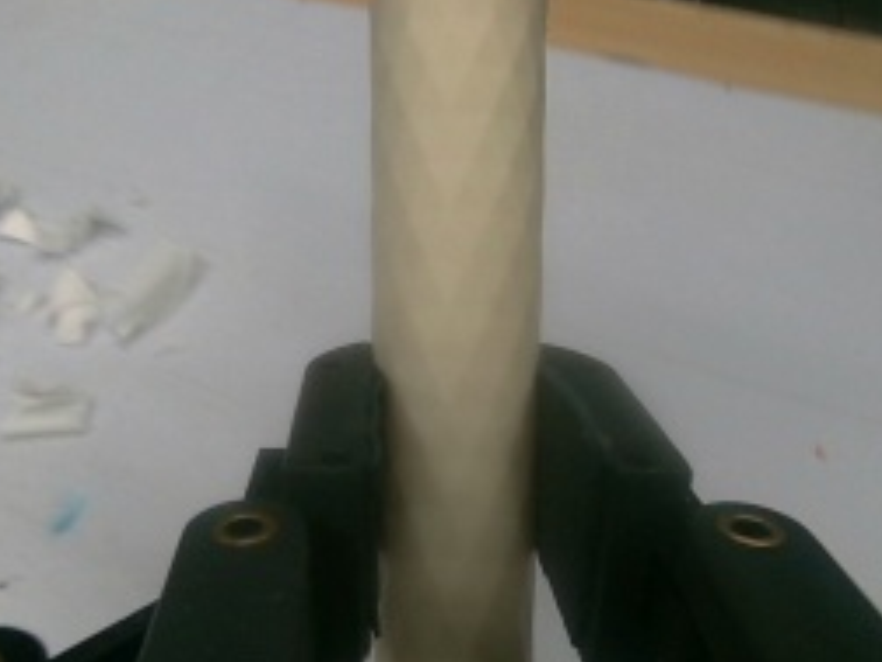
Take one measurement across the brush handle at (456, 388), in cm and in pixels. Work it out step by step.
Real size ≈ 1.7 cm
Endpoints: (390, 388), (530, 388)
Apparent size = 530 - 390 = 140 px
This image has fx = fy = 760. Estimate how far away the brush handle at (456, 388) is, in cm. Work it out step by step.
Distance from the camera = focal length · real size / apparent size = 760 · 1.7 / 140 = 9.2 cm
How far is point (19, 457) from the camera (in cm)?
22.0
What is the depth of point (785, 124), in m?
0.297
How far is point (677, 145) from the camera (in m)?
0.292
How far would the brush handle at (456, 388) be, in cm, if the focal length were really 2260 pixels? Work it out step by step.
Distance from the camera = focal length · real size / apparent size = 2260 · 1.7 / 140 = 27.4 cm
